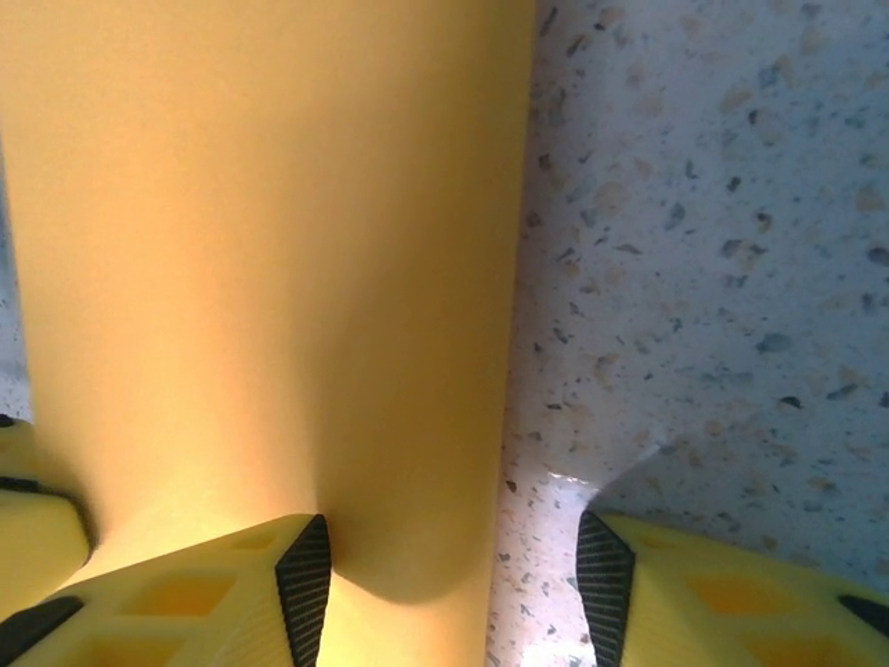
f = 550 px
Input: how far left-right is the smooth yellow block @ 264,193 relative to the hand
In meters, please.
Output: Relative to the jaws, the side-to-side position of the smooth yellow block @ 264,193 is 0.027 m to the left.
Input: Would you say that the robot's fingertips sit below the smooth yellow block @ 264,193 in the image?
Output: Yes.
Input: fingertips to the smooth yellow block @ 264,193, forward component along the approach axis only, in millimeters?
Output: Looking down the gripper's axis, the fingertips are behind the smooth yellow block @ 264,193 by 10 mm.
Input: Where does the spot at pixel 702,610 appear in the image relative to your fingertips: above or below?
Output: In the image, the spot at pixel 702,610 is below the fingertips.
